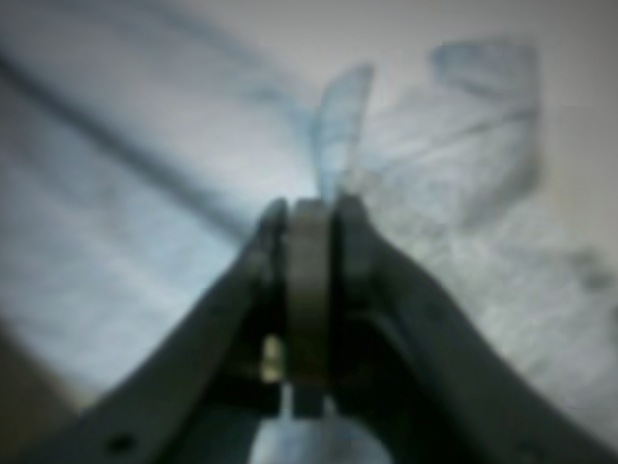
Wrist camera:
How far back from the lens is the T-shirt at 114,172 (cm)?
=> 24.4 cm
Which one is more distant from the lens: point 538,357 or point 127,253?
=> Point 127,253
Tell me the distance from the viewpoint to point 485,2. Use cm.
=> 19.5 cm
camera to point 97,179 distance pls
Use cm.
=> 24.8 cm
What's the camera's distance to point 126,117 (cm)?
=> 24.4 cm
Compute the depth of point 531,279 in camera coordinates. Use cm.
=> 15.5 cm
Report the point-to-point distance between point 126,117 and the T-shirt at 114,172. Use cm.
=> 2.6 cm
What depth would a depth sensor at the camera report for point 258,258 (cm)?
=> 9.8 cm
